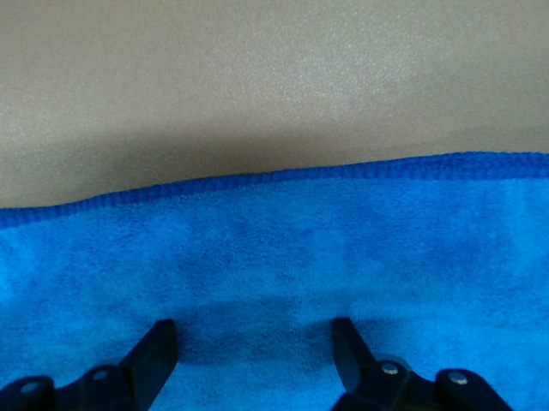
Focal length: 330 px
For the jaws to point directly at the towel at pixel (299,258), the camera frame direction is up.
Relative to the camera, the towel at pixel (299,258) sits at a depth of 13.6 cm.
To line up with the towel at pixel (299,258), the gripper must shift right.
